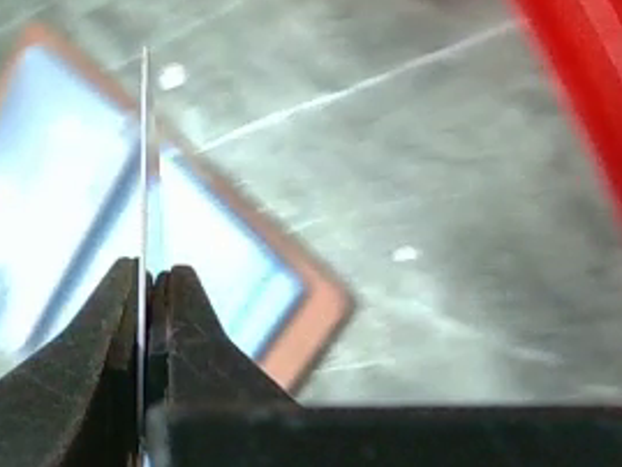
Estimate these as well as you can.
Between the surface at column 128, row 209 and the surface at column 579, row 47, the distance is fifteen centimetres.
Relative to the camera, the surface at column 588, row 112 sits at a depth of nineteen centimetres.
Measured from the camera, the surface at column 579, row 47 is nineteen centimetres away.
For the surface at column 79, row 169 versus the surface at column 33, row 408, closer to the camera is the surface at column 33, row 408.
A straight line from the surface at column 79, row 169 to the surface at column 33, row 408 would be twenty-two centimetres long.
